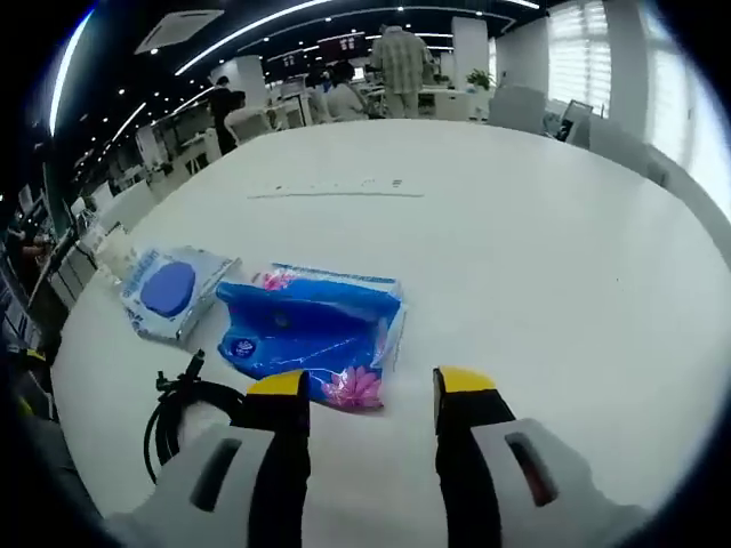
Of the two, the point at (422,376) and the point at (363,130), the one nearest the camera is the point at (422,376).
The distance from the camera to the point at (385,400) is 0.125 m.
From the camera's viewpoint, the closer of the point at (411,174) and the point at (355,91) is the point at (411,174).
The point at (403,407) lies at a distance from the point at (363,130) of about 0.677 m.
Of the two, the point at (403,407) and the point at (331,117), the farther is the point at (331,117).
